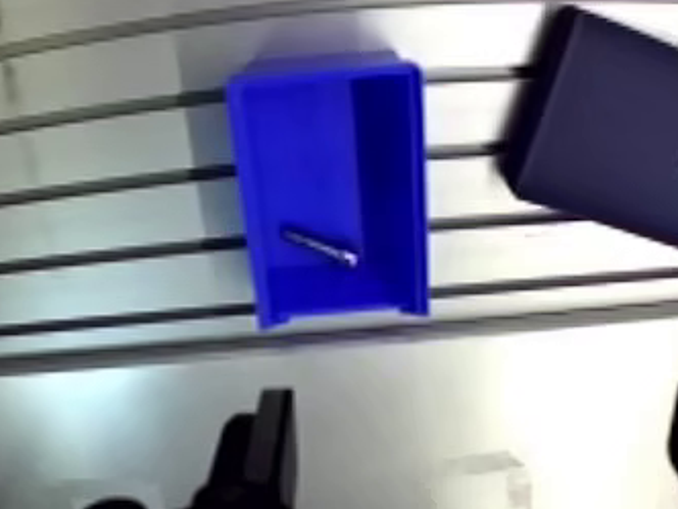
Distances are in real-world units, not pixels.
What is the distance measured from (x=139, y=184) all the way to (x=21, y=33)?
129 millimetres

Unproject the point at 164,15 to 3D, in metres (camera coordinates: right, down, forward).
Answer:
(-0.106, -0.147, 0.456)

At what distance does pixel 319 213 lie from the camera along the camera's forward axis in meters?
0.510

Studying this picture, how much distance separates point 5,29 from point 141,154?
0.405 ft

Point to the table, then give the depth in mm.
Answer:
(101, 168), 493 mm

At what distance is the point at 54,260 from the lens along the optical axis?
527mm

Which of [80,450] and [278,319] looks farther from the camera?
[80,450]

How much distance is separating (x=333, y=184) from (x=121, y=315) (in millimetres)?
180

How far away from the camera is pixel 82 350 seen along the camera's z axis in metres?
0.550

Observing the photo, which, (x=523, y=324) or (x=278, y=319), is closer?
(x=278, y=319)

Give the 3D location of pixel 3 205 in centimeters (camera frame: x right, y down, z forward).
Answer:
(-23.0, -3.6, 50.3)

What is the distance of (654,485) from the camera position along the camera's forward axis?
2.002 feet

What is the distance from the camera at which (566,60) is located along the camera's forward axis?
0.443m

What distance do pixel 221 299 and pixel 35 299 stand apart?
136mm

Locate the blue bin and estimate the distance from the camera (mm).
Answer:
[413, 189], 435 mm

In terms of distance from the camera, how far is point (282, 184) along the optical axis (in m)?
0.501

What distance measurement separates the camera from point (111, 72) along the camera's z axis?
0.469 meters

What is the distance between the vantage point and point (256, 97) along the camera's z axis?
475mm
